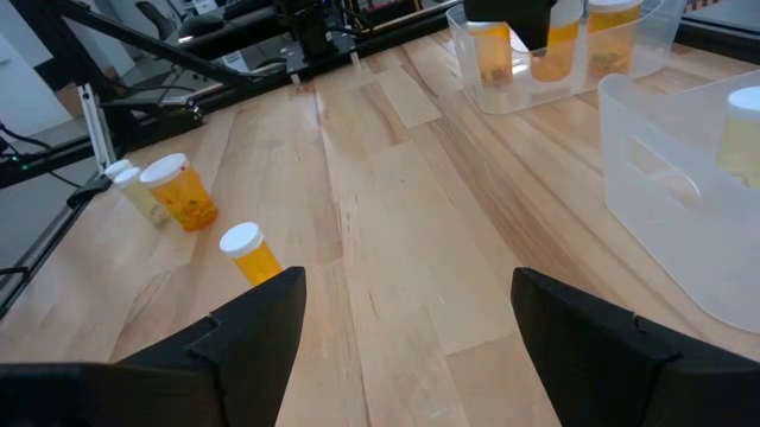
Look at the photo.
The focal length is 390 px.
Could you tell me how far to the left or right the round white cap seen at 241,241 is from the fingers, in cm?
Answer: left by 9.5 centimeters
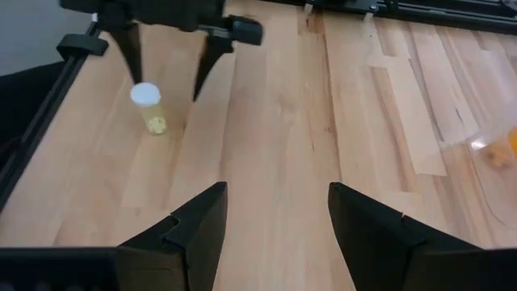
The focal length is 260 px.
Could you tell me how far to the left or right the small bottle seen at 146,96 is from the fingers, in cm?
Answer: left by 11.9 centimeters
